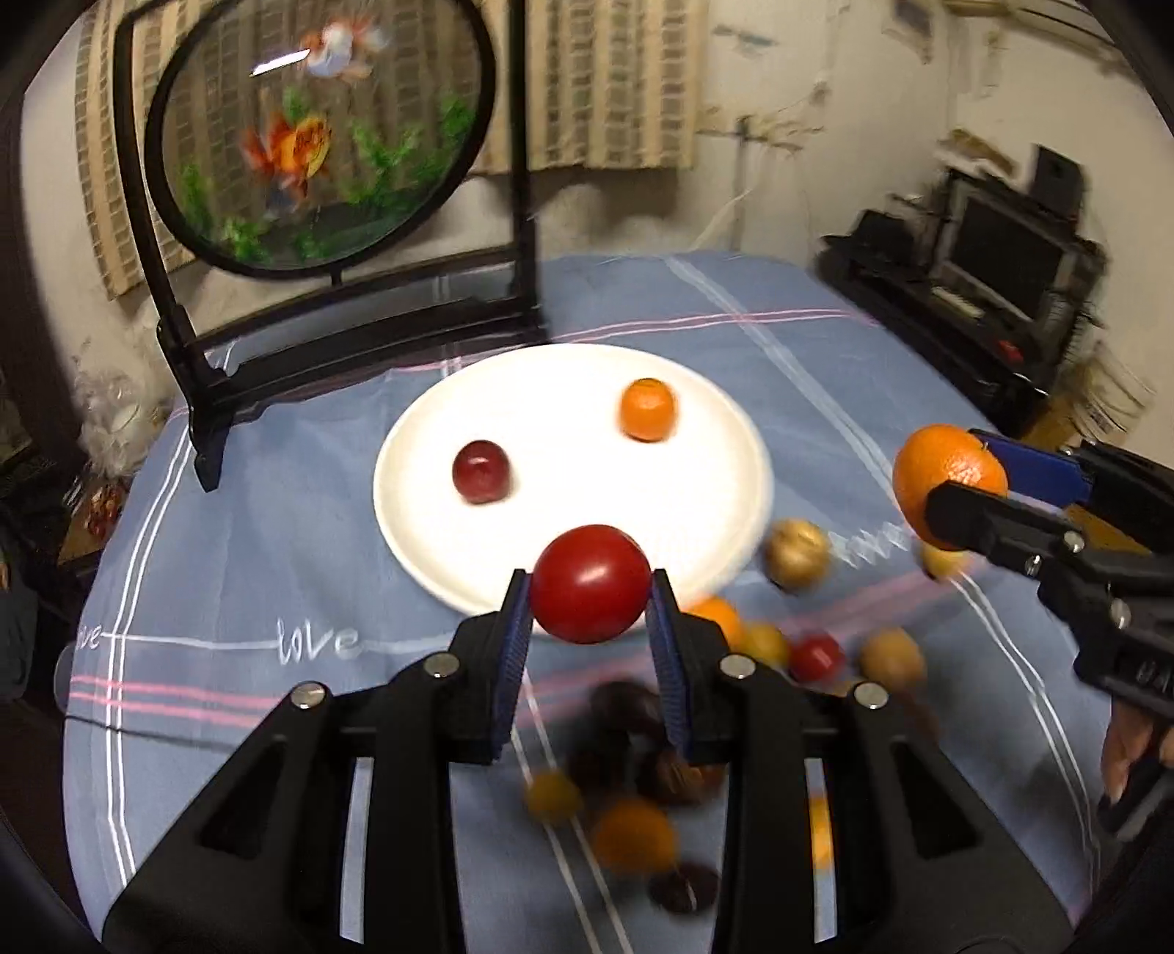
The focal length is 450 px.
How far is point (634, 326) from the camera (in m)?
0.445
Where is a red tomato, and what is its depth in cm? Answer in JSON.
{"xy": [591, 584], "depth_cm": 10.1}
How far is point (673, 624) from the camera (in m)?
0.093
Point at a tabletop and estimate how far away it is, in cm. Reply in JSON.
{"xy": [243, 558], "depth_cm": 24.9}
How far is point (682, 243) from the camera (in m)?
1.060
